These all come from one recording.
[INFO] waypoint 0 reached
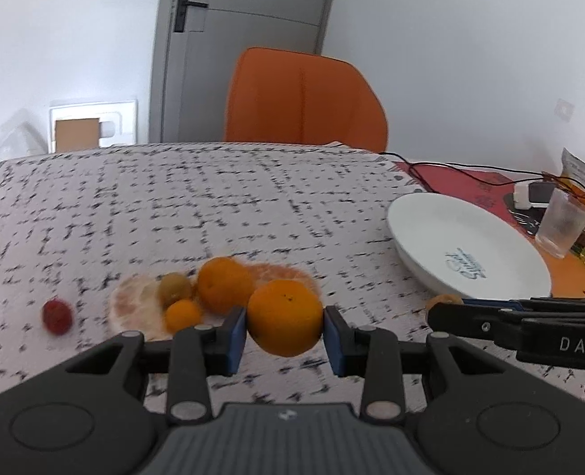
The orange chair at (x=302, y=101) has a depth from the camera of 81 cm.
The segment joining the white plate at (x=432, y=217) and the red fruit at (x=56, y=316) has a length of 40 cm.
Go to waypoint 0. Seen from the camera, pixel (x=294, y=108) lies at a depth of 80 cm.
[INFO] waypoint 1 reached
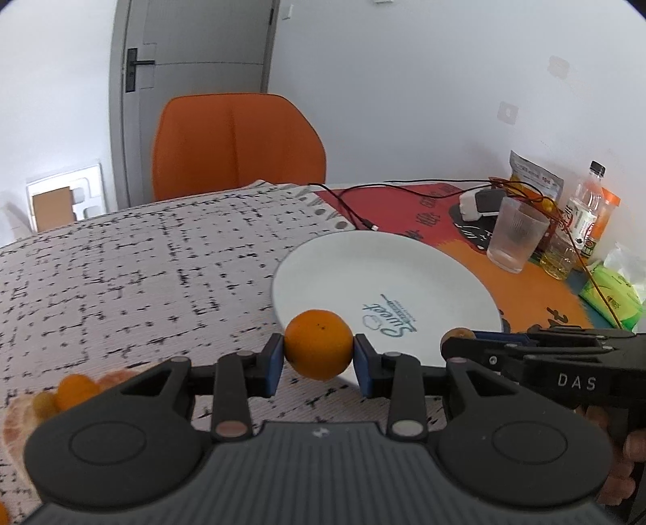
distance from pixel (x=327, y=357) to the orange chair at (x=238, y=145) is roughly 72 cm
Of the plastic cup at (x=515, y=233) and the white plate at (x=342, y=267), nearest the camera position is the white plate.
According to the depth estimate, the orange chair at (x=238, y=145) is 71 cm from the camera.
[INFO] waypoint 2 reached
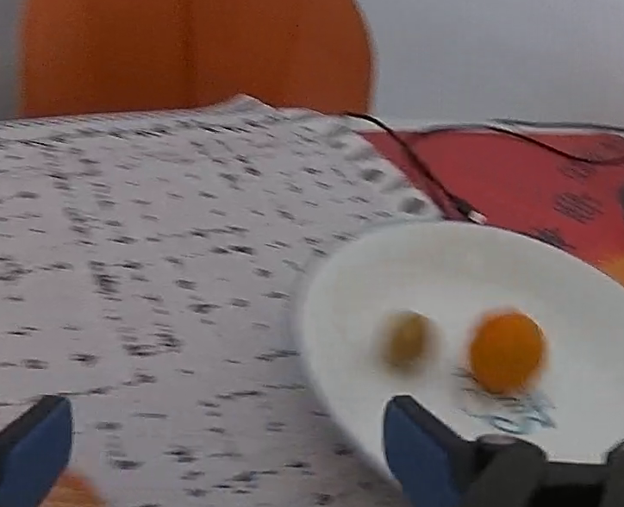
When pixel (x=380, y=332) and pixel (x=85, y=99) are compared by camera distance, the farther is pixel (x=85, y=99).
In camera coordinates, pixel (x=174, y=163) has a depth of 43 cm.
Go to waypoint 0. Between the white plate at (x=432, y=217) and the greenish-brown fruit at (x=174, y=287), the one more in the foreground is the greenish-brown fruit.
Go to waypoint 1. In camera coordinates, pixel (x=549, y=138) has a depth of 51 cm.
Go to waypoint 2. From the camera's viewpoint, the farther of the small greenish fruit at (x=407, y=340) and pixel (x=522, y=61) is pixel (x=522, y=61).
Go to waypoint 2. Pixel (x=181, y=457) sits 24 cm from the camera.
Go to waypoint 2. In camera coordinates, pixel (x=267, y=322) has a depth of 32 cm.
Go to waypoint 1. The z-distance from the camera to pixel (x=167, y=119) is 54 cm.
